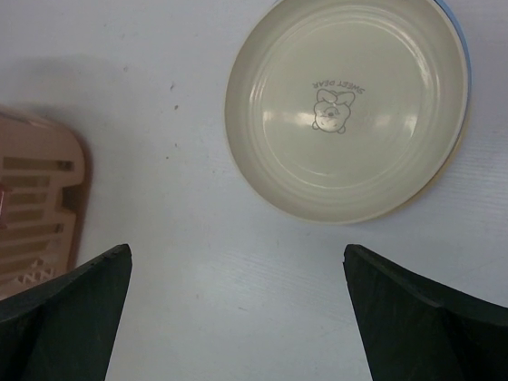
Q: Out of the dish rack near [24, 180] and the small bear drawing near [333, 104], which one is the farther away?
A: dish rack
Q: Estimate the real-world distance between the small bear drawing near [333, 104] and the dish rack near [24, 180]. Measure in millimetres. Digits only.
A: 354
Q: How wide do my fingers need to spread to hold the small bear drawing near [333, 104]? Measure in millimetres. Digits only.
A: 30
